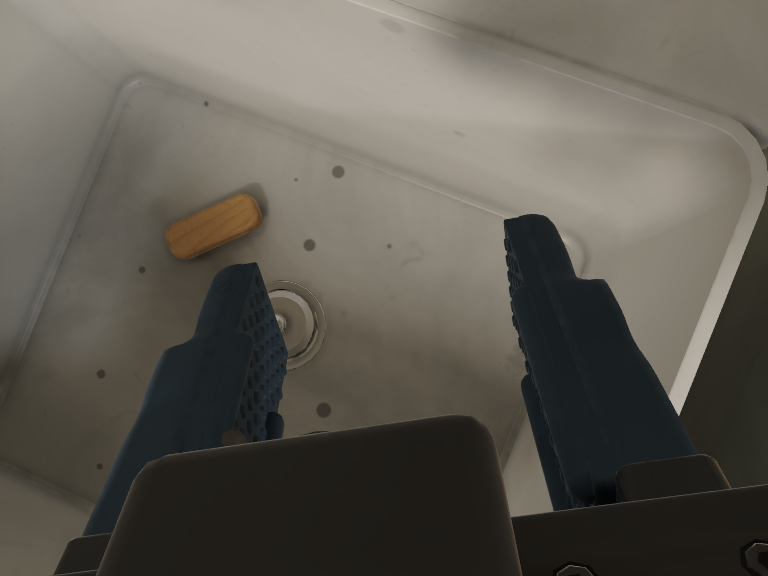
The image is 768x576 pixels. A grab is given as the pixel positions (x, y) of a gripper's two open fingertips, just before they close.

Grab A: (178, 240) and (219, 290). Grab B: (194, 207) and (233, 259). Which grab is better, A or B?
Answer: B

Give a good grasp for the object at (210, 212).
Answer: [[210, 203], [231, 255]]

